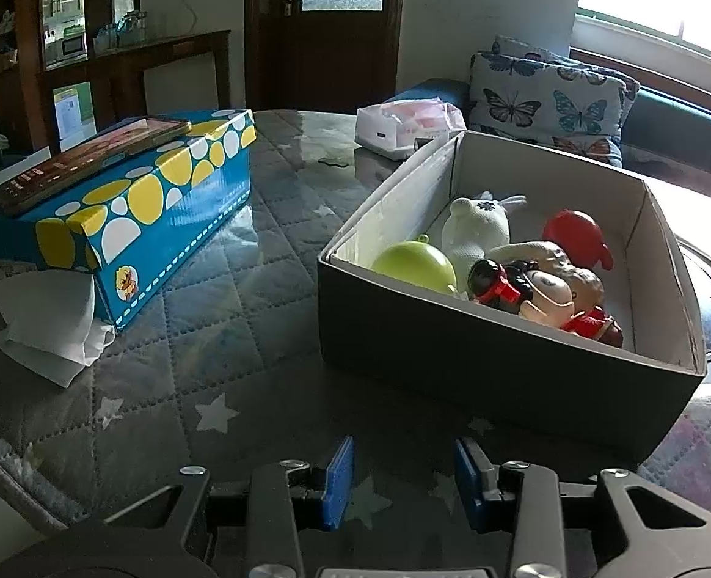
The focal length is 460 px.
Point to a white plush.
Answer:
(476,230)

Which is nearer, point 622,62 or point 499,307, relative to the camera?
point 499,307

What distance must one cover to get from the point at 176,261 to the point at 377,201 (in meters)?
0.16

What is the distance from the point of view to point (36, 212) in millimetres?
241

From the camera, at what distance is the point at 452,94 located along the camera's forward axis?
1.55 m

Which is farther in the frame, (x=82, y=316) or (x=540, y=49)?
(x=540, y=49)

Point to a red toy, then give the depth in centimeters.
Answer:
[576, 233], 30.3 centimeters

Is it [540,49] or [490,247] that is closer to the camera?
[490,247]

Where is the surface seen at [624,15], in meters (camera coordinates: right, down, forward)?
(1.472, -1.649, 1.936)

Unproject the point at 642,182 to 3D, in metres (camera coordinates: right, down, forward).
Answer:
(0.257, -0.105, 0.348)

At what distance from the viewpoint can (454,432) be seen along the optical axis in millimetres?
216

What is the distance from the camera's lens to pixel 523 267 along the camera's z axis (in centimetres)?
23.2

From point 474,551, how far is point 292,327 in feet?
0.56

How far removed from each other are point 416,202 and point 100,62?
224.8 cm

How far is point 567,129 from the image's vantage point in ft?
4.80

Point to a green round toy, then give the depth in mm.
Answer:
[415, 268], 233 mm

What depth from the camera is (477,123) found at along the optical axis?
5.220ft

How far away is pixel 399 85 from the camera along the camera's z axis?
6.610 feet

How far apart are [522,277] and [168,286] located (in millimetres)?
246

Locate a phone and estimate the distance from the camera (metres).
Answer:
(90, 163), 0.278 metres

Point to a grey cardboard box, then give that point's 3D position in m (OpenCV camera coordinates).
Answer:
(482, 371), at (0.058, 0.037, 0.200)

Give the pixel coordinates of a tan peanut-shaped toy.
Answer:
(576, 279)

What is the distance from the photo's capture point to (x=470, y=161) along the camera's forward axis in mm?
424
